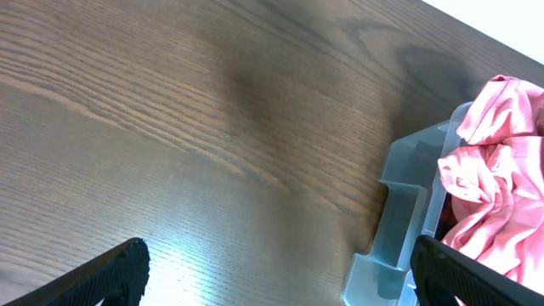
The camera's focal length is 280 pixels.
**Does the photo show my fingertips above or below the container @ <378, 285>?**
In the photo, the fingertips are above the container @ <378, 285>.

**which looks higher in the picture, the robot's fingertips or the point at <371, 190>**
In the picture, the point at <371, 190> appears higher than the robot's fingertips.

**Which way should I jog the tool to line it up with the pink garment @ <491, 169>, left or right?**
Right, I think.

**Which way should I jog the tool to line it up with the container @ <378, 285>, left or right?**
Right, I think.

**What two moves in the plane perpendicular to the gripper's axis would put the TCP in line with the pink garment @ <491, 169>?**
It's 0.203 m to the right and 0.052 m down.

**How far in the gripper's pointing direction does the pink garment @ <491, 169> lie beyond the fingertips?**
The pink garment @ <491, 169> is 0.151 m ahead.

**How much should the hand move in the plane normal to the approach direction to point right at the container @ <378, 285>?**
To center the container @ <378, 285> on the tool axis, the gripper moves 0.121 m to the right and 0.202 m down.

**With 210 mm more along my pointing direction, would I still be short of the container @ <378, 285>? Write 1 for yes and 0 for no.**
0

